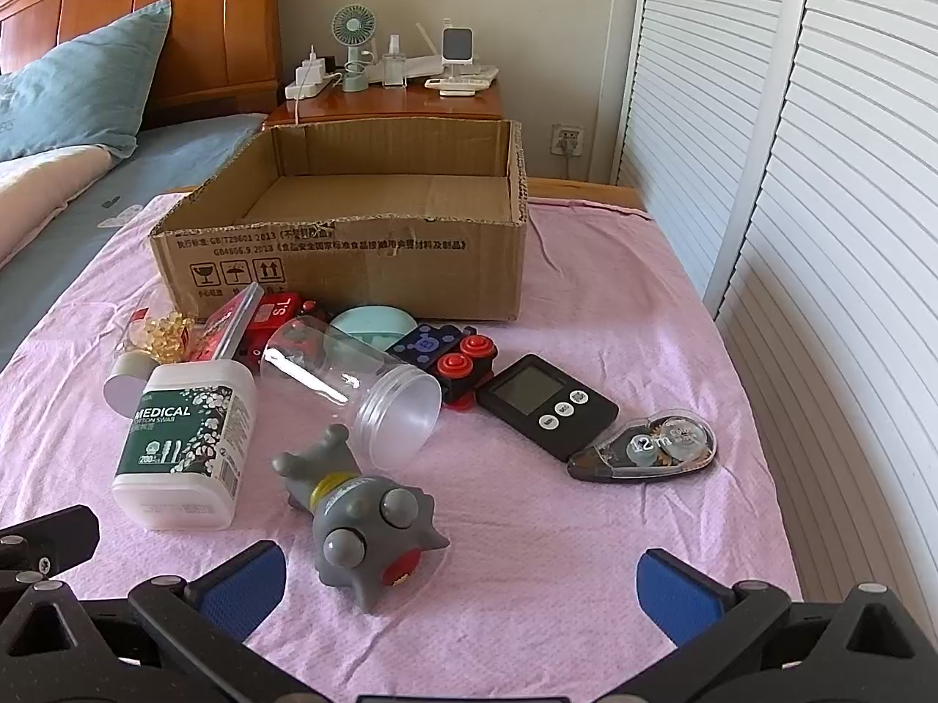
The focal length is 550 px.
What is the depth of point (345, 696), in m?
0.202
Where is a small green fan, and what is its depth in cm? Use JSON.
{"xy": [353, 24], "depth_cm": 94.8}
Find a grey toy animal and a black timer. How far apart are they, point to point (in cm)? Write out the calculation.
Grey toy animal: at (372, 523), depth ~ 22.1 cm
Black timer: at (556, 411), depth ~ 30.3 cm
Offset across the image ~ 10.1 cm
Depth offset = 30.3 - 22.1 = 8.2 cm
Total distance = sqrt(offset across the image**2 + depth offset**2) = sqrt(10.1**2 + 8.2**2) = 13.0 cm
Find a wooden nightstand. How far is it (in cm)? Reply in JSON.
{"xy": [413, 100], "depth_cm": 98.7}
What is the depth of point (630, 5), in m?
1.003
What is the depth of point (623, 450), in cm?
28.4
